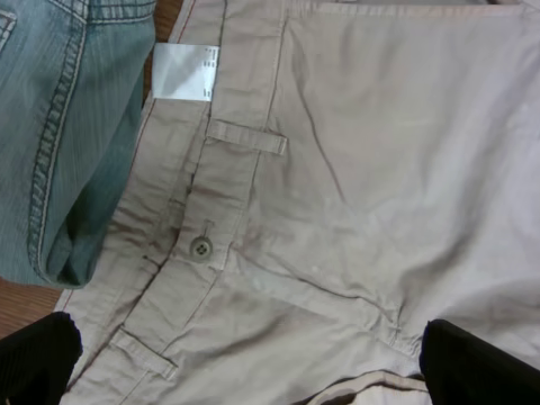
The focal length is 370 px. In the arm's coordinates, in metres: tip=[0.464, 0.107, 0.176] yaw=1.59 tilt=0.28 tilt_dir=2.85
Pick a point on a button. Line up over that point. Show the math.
Button: at (201, 246)
Going straight down, the gripper lands at: (227, 203)
Gap right in the picture ≈ -0.020 m
Gap up in the picture ≈ -0.034 m
Picture right, in the arm's axes = (cos(yaw), sin(yaw)) = (cos(1.59), sin(1.59)) = (-0.019, 1.000)
Picture up, in the arm's axes = (-sin(yaw), cos(yaw)) = (-1.000, -0.019)
Move = gap right × picture right + gap up × picture up = -0.020 × (-0.019, 1.000) + (-0.034) × (-1.000, -0.019) = (0.034, -0.019) m
New position = tip + move = (0.464, 0.107) + (0.034, -0.019) = (0.498, 0.088) m
Length of the move = √(0.034² + (-0.019)²) = 0.039 m
Already lined up (within 0.02 m)? 0.039 ≥ 0.02, so no
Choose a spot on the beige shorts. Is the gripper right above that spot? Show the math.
Beige shorts: at (381, 179)
Going straight down, the gripper lands at: (227, 203)
Gap right in the picture ≈ 0.117 m
Gap up in the picture ≈ 0.018 m
Picture right, in the arm's axes = (cos(yaw), sin(yaw)) = (cos(1.59), sin(1.59)) = (-0.019, 1.000)
Picture up, in the arm's axes = (-sin(yaw), cos(yaw)) = (-1.000, -0.019)
Move = gap right × picture right + gap up × picture up = 0.117 × (-0.019, 1.000) + 0.018 × (-1.000, -0.019) = (-0.020, 0.117) m
New position = tip + move = (0.464, 0.107) + (-0.020, 0.117) = (0.444, 0.224) m
Length of the move = √((-0.020)² + 0.117²) = 0.119 m
Lined up (within 0.02 m)? 0.119 ≥ 0.02, so no
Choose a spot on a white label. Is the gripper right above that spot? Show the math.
White label: at (185, 62)
Going straight down, the gripper lands at: (227, 203)
Gap right in the picture ≈ -0.029 m
Gap up in the picture ≈ 0.099 m
Picture right, in the arm's axes = (cos(yaw), sin(yaw)) = (cos(1.59), sin(1.59)) = (-0.019, 1.000)
Picture up, in the arm's axes = (-sin(yaw), cos(yaw)) = (-1.000, -0.019)
Move = gap right × picture right + gap up × picture up = -0.029 × (-0.019, 1.000) + 0.099 × (-1.000, -0.019) = (-0.098, -0.031) m
New position = tip + move = (0.464, 0.107) + (-0.098, -0.031) = (0.366, 0.076) m
Length of the move = √((-0.098)² + (-0.031)²) = 0.103 m
Lined up (within 0.02 m)? 0.103 ≥ 0.02, so no
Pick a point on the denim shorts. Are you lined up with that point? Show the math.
Denim shorts: at (15, 71)
Going straight down, the gripper lands at: (227, 203)
Gap right in the picture ≈ -0.121 m
Gap up in the picture ≈ 0.085 m
Picture right, in the arm's axes = (cos(yaw), sin(yaw)) = (cos(1.59), sin(1.59)) = (-0.019, 1.000)
Picture up, in the arm's axes = (-sin(yaw), cos(yaw)) = (-1.000, -0.019)
Move = gap right × picture right + gap up × picture up = -0.121 × (-0.019, 1.000) + 0.085 × (-1.000, -0.019) = (-0.083, -0.123) m
New position = tip + move = (0.464, 0.107) + (-0.083, -0.123) = (0.381, -0.016) m
Length of the move = √((-0.083)² + (-0.123)²) = 0.148 m
Lined up (within 0.02 m)? 0.148 ≥ 0.02, so no
